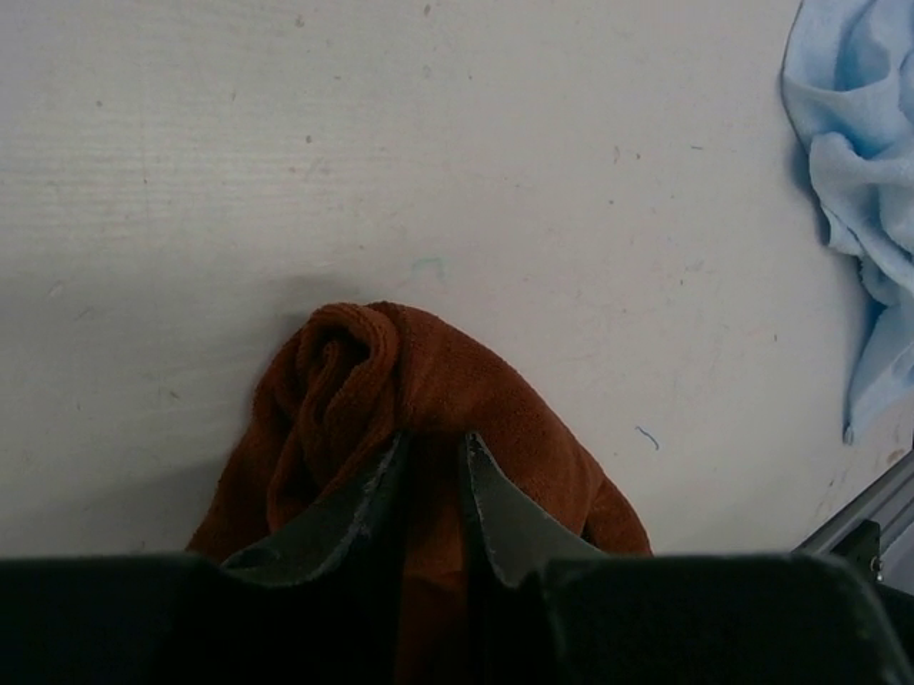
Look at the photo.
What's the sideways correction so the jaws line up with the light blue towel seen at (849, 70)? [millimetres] I'd say 238 millimetres to the right.
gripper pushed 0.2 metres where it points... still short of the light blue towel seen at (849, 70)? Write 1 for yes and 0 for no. 1
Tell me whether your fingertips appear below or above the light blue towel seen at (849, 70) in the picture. In the picture, the fingertips are below the light blue towel seen at (849, 70).
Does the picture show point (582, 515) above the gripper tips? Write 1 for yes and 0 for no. 0.
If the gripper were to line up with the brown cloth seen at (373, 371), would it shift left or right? My answer: left.
